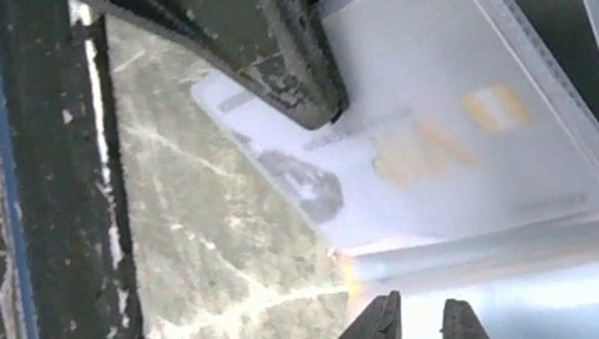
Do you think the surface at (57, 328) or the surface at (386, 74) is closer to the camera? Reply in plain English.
The surface at (386, 74) is in front.
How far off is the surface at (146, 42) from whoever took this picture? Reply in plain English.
Somewhere near 9.9 in.
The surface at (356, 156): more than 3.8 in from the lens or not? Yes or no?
yes
